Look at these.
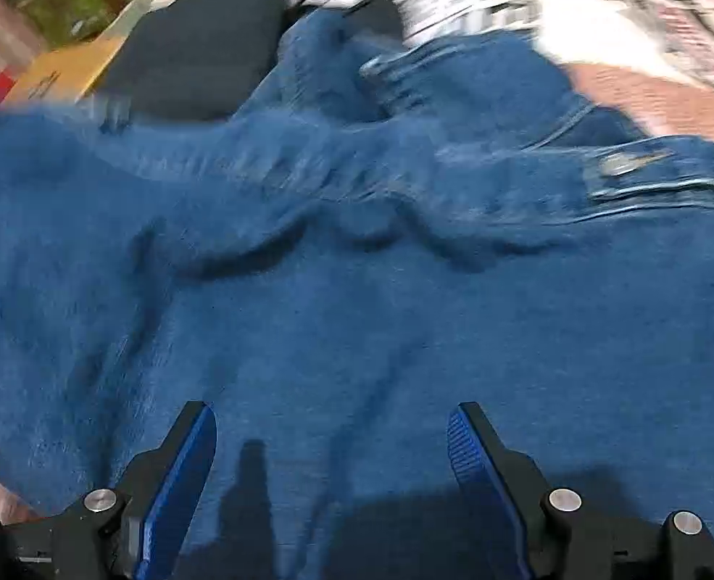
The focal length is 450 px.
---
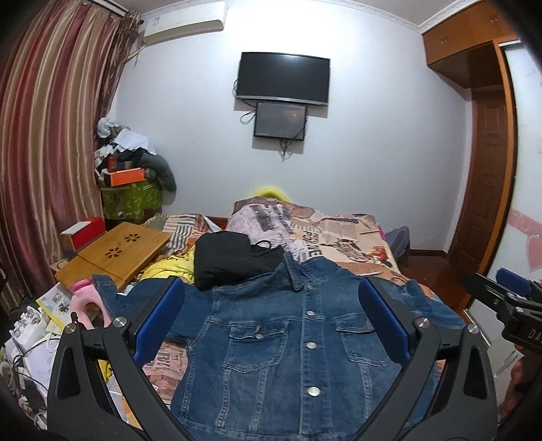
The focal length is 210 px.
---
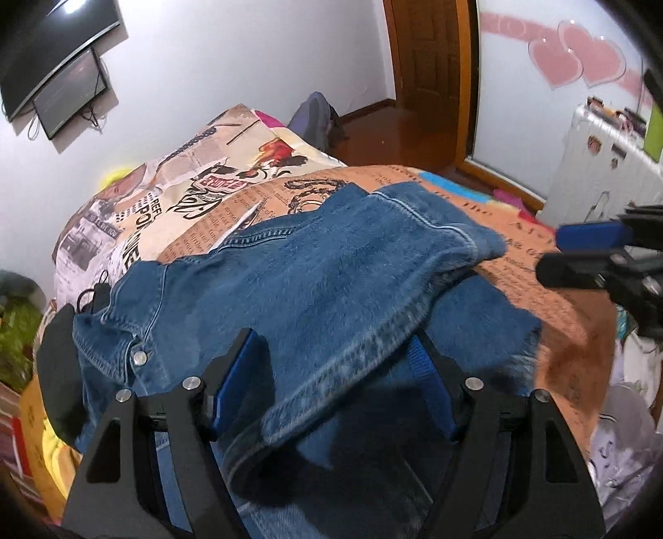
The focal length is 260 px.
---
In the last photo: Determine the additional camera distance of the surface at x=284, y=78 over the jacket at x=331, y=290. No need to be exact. The surface at x=284, y=78 is 112 cm farther back.
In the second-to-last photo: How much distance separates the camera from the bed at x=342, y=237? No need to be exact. I'd estimate 92 cm.
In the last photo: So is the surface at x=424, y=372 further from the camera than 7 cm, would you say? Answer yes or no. yes
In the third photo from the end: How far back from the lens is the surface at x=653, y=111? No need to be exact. The depth is 18 cm.
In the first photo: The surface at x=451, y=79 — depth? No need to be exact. Approximately 21 cm.
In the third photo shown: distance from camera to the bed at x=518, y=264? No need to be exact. The bed at x=518, y=264 sits about 18 cm away.
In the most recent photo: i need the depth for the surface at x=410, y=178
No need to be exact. Roughly 31 cm.
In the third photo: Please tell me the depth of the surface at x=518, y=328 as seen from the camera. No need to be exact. 10 cm from the camera.
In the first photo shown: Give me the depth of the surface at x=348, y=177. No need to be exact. Approximately 18 cm.
